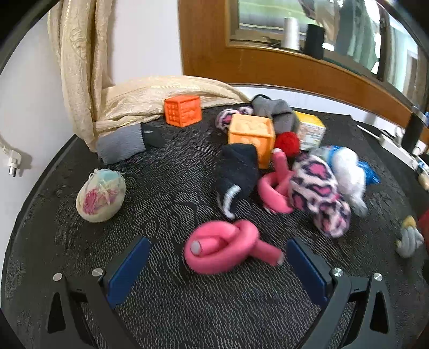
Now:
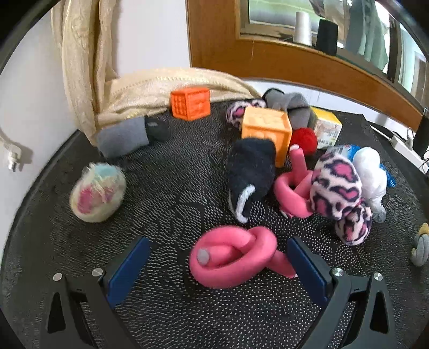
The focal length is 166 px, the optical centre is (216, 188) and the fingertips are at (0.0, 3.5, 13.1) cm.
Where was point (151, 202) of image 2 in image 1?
[150, 202]
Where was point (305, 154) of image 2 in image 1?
[287, 156]
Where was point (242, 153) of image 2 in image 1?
[228, 158]
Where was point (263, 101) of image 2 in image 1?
[251, 107]
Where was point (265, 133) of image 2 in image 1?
[249, 138]
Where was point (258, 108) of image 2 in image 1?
[245, 114]
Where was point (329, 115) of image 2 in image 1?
[312, 118]
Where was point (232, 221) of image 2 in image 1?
[221, 217]
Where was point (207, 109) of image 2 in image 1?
[199, 115]
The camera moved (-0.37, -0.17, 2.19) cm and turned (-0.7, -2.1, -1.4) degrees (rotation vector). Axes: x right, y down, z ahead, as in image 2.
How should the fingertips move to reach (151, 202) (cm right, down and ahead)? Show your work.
Match in image 1: (150, 202)
Lens distortion: small
With the camera's turn undone = (150, 202) rotated by (0.7, 2.1, 1.4) degrees = (157, 198)
Shift in x = 157 - 151 = 6 px, too small to triangulate
Depth ≈ 16.4 cm
Right of the camera ≈ -6.8 cm
Down from the camera ≈ 1.4 cm
Offset = (right, down, depth) - fingertips = (-6.8, 1.4, 16.4) - (0.0, 3.5, 13.1) = (-6.8, -2.1, 3.3) cm
Would closing now pinch that exact spot? no
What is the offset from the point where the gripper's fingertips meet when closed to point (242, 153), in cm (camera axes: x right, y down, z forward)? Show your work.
Match in image 1: (228, 158)
Lens distortion: small
With the camera's turn undone = (228, 158) rotated by (0.7, 2.1, 1.4) degrees = (235, 156)
Shift in x = 235 - 242 = -7 px, too small to triangulate
Depth ≈ 13.7 cm
Right of the camera = (x - centre x) · depth / focal length = (242 - 216) · 13.7 / 166 = 2.1 cm
Down from the camera = (y - centre y) · depth / focal length = (153 - 188) · 13.7 / 166 = -2.9 cm
Offset = (right, down, depth) - fingertips = (2.1, -2.9, 13.7) - (0.0, 3.5, 13.1) = (2.1, -6.4, 0.6) cm
Would closing now pinch that exact spot? no
